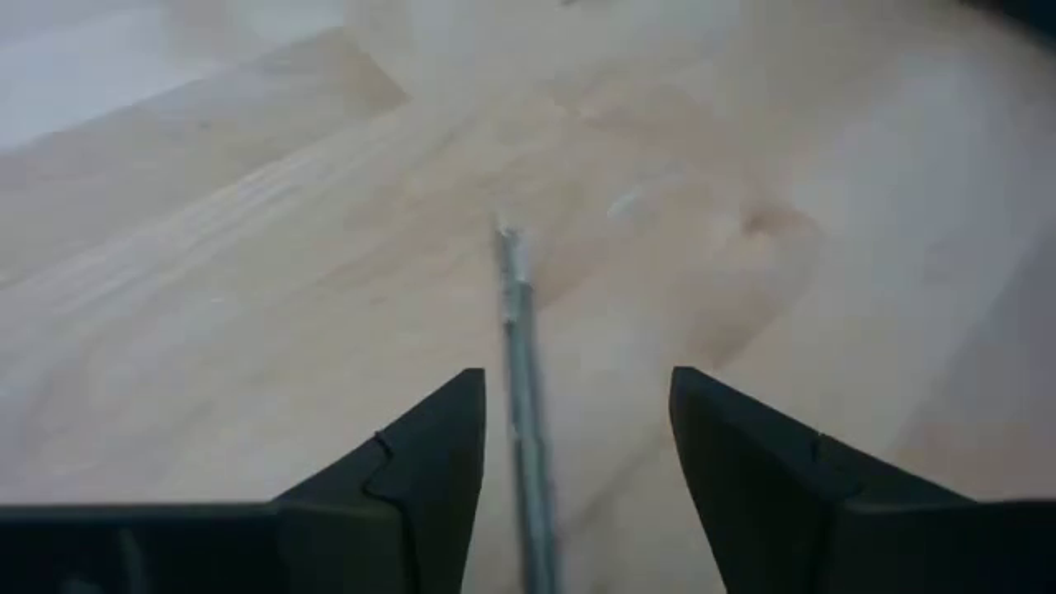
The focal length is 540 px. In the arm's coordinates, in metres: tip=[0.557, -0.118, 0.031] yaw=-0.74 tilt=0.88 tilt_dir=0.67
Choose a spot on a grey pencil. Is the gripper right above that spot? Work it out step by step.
Grey pencil: at (520, 372)
Where the gripper would land: (547, 437)
Gap right in the picture ~ -0.007 m
Gap up in the picture ~ 0.018 m
Picture right, in the arm's axes = (cos(yaw), sin(yaw)) = (cos(-0.74), sin(-0.74)) = (0.738, -0.674)
Picture up, in the arm's axes = (-sin(yaw), cos(yaw)) = (0.674, 0.738)
Move = gap right * picture right + gap up * picture up = -0.007 * (0.738, -0.674) + 0.018 * (0.674, 0.738) = (0.007, 0.018) m
New position = tip + move = (0.557, -0.118) + (0.007, 0.018) = (0.564, -0.100) m
Distance to move = sqrt(0.007**2 + 0.018**2) = 0.019 m
Lined up (within 0.02 m)? 0.019 < 0.02, so yes
